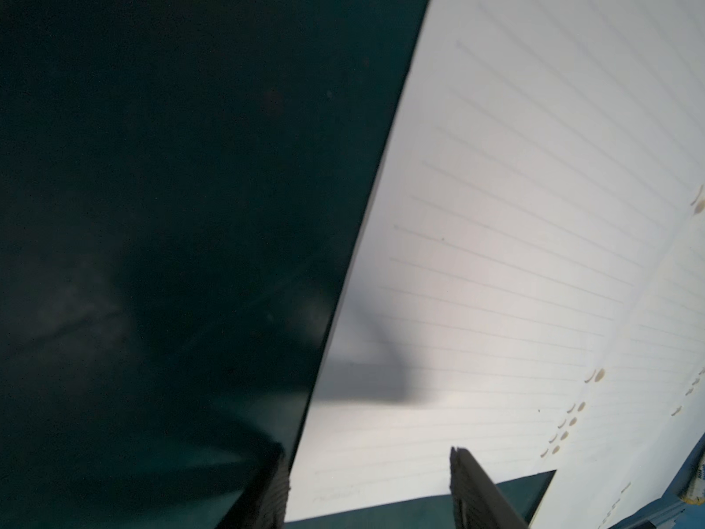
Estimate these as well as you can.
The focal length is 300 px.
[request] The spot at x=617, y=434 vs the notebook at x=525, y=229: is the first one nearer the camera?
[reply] Nope
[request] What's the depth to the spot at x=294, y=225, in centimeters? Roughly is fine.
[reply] 7 centimeters
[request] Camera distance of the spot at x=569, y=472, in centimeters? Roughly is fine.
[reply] 18 centimeters
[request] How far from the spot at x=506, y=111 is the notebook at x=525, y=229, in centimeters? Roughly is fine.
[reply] 4 centimeters
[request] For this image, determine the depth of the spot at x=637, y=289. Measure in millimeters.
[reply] 130 millimeters
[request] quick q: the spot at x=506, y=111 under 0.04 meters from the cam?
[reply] Nope
